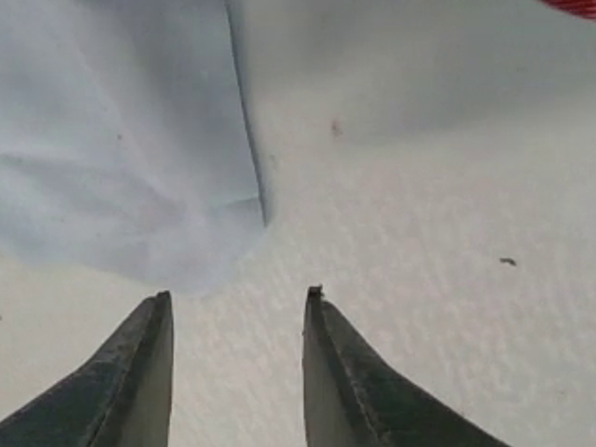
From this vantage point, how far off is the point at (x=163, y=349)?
12.2cm
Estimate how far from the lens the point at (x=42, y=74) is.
18.7cm
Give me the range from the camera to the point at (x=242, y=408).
21.6cm
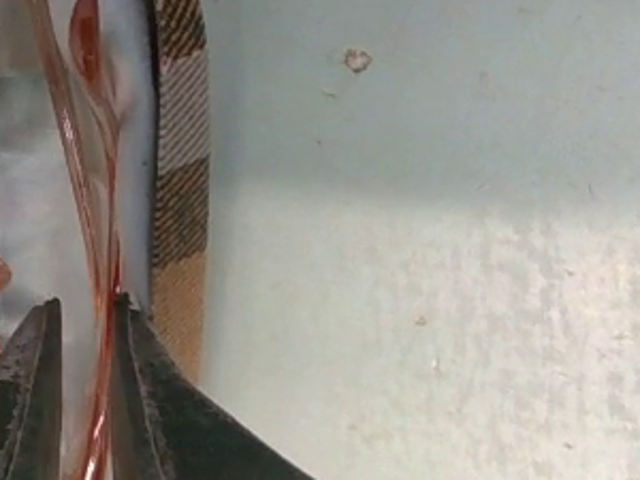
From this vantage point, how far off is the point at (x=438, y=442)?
17.7cm
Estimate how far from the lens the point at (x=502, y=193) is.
15.0cm
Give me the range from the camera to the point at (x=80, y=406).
16.1cm
